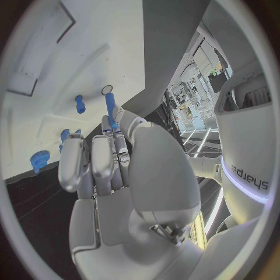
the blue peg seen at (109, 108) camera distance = 12 cm
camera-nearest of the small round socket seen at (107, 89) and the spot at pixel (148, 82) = the small round socket seen at (107, 89)
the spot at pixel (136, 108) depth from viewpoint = 35 cm
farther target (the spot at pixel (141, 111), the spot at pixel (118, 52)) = the spot at pixel (141, 111)
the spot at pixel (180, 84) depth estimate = 258 cm
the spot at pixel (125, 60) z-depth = 10 cm
